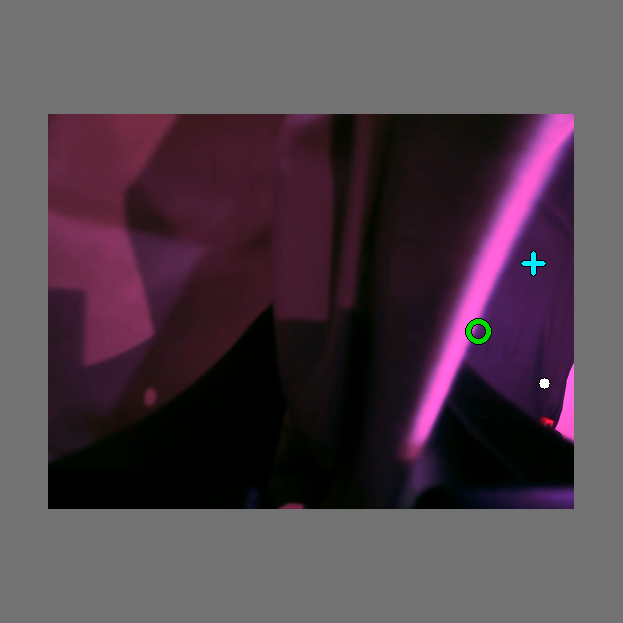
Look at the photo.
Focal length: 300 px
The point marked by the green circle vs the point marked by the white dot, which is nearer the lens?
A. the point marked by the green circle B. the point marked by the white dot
A. the point marked by the green circle
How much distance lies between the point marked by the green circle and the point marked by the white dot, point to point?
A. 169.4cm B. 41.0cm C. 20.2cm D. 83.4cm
C. 20.2cm
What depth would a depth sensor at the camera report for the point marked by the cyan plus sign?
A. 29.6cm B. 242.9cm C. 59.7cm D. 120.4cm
A. 29.6cm
